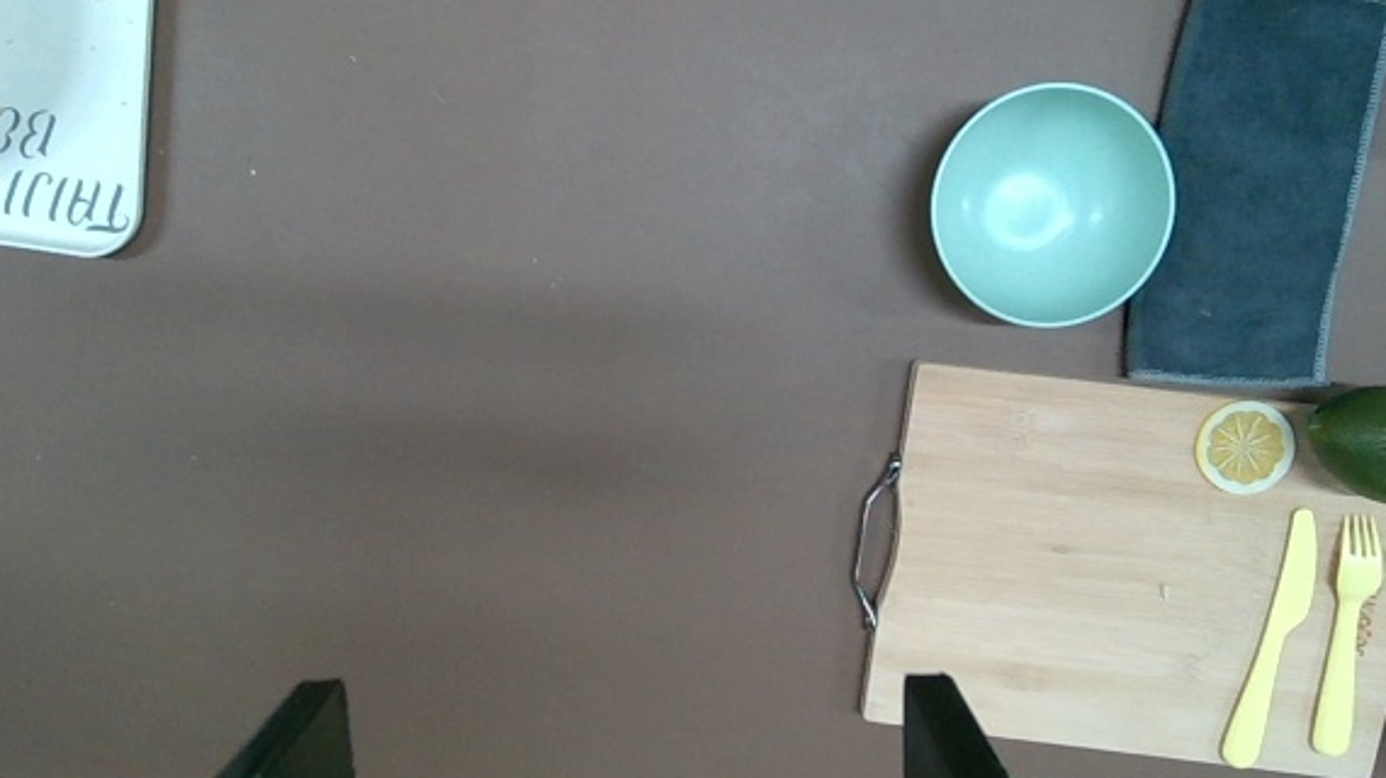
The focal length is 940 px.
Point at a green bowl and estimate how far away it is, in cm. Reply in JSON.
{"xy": [1056, 198], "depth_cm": 55.8}
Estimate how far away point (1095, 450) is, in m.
0.58
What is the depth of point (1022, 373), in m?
0.58
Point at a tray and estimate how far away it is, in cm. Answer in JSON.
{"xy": [1088, 587], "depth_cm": 58.8}
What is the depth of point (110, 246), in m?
0.59
